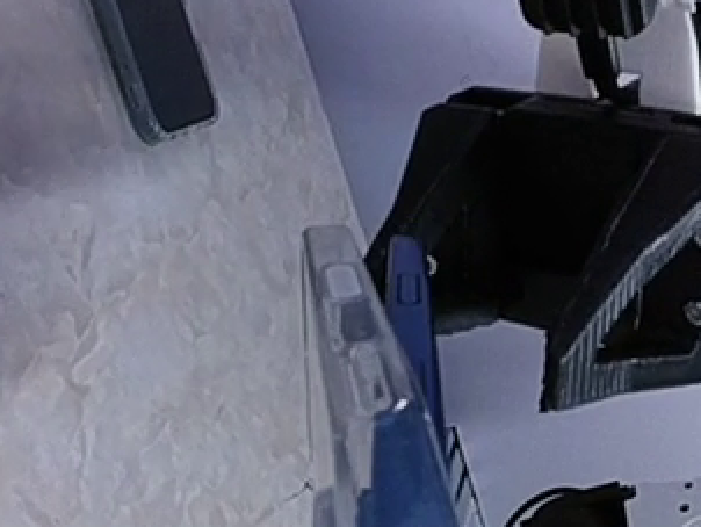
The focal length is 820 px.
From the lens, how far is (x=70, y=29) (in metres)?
0.311

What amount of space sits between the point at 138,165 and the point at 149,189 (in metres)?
0.012

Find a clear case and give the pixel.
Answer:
[342,474]

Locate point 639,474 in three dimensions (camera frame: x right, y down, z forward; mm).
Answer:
(264, 194, 704)

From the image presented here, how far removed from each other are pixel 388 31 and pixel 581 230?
0.497 metres

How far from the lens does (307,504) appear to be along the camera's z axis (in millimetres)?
408

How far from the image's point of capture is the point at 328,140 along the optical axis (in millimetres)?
608

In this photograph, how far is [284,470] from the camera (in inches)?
15.52

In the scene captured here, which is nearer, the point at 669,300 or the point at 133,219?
the point at 669,300

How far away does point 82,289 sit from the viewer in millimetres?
281

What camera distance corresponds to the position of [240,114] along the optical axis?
0.460 metres

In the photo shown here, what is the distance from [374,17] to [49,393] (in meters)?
0.511

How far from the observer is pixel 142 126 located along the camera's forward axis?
34.3cm

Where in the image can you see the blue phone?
(418, 405)

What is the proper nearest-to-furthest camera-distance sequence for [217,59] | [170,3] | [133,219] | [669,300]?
[669,300] < [133,219] < [170,3] < [217,59]

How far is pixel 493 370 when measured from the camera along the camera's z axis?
714 millimetres

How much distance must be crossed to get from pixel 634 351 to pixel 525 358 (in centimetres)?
51.4

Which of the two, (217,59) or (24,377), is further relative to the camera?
(217,59)

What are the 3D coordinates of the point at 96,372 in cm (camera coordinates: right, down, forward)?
(-8.9, 3.8, 27.6)
